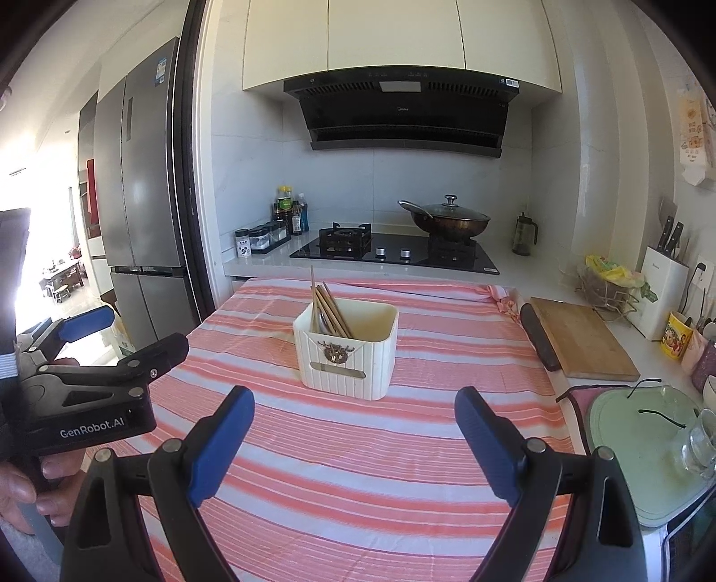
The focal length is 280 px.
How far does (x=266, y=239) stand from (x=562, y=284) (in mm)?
1171

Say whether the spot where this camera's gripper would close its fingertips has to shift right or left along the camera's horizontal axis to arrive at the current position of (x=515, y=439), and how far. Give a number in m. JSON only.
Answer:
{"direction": "right", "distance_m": 0.058}

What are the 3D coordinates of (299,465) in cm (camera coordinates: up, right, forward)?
(-22.3, -7.7, 34.1)

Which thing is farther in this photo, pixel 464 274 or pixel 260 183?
pixel 260 183

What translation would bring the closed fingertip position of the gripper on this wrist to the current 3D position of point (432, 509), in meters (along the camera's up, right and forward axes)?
(-0.221, 0.100, 0.145)

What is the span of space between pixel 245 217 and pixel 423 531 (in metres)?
1.192

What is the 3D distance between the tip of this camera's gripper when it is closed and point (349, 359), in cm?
29.9

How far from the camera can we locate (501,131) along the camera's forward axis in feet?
2.830

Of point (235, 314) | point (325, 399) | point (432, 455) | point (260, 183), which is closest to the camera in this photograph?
point (432, 455)

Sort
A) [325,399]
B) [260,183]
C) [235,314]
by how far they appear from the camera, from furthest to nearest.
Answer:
[260,183] → [235,314] → [325,399]

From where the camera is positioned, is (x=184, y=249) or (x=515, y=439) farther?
(x=184, y=249)

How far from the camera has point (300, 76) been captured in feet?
2.497

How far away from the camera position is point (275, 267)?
922mm

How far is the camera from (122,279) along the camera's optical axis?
1.159 m

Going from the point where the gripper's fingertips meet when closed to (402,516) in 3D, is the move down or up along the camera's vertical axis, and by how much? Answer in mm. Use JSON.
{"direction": "down", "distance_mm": 223}

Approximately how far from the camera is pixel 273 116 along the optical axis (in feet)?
3.568

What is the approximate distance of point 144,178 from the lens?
32.34 inches

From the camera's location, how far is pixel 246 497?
0.935 feet

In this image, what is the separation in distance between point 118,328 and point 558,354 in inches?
94.67

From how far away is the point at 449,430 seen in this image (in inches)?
15.38

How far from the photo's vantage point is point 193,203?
806 millimetres

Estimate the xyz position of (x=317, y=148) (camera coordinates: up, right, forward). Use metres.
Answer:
(0.779, -0.173, 1.163)

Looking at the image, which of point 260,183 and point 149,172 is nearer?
point 149,172

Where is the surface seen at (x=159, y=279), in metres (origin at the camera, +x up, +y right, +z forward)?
(0.139, -0.900, 1.042)

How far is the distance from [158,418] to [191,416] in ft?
0.246

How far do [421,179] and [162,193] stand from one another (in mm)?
1167

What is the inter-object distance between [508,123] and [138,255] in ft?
6.247
